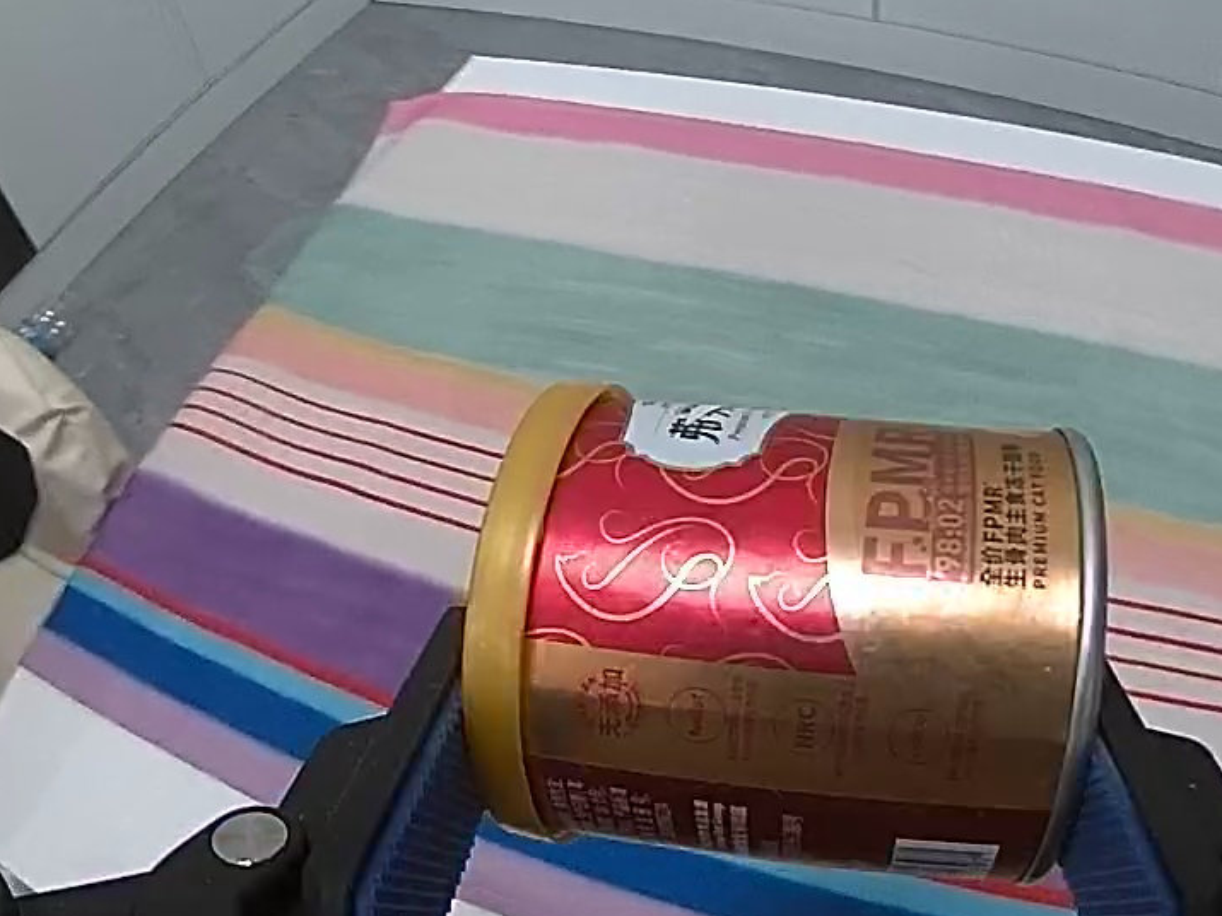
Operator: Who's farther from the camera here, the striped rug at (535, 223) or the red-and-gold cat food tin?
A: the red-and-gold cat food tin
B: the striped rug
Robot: B
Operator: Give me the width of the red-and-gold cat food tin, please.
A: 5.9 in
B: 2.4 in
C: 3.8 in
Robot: B
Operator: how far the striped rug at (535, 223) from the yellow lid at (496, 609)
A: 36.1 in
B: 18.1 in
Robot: B
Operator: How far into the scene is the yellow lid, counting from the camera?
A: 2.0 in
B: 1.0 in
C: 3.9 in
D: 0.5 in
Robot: C
